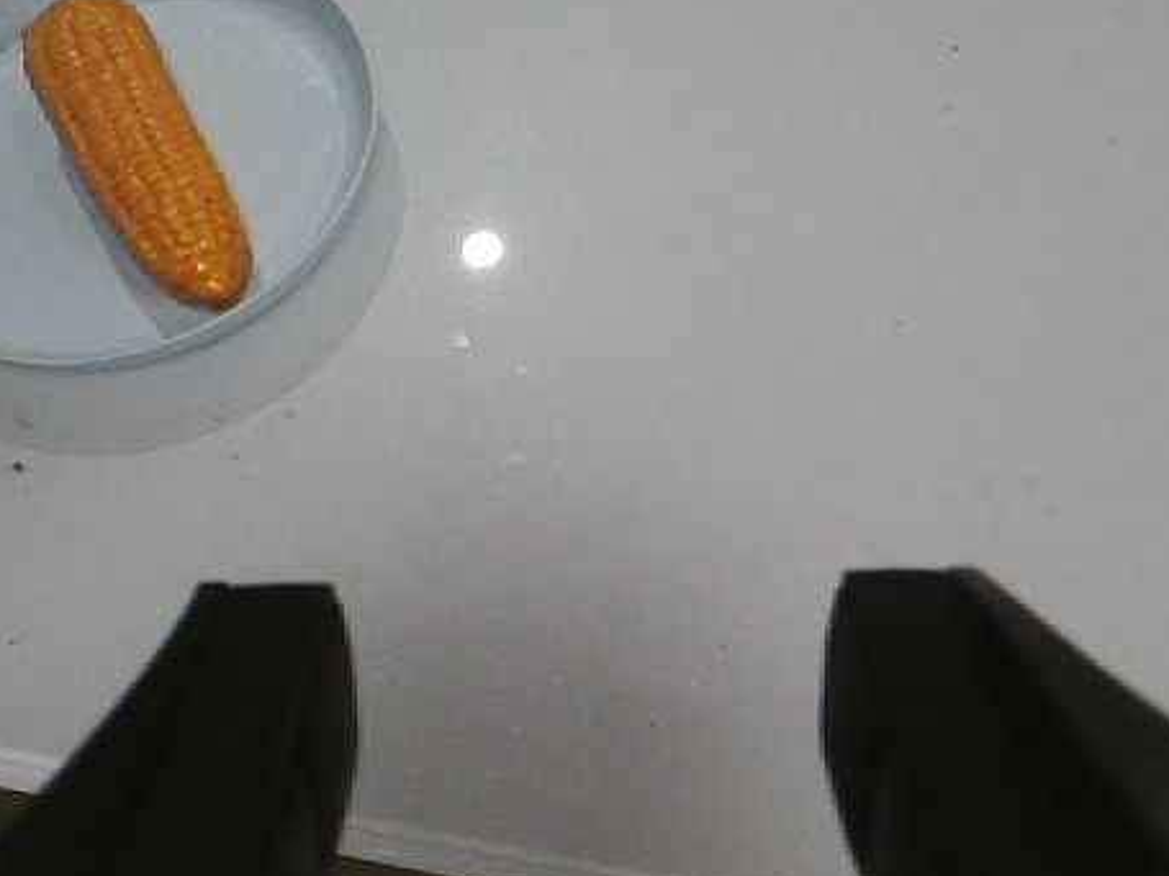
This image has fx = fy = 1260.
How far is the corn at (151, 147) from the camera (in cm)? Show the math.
Actual size ≈ 3.9 cm
Opposite edges: (86, 180), (194, 126)
Apparent size = √((194 - 86)² + (180 - 126)²) = 121 px
Distance = focal length × actual size / apparent size = 1260 × 3.9 / 121 = 40.6 cm
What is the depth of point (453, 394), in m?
0.408
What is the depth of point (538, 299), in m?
0.422
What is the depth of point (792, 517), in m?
0.379
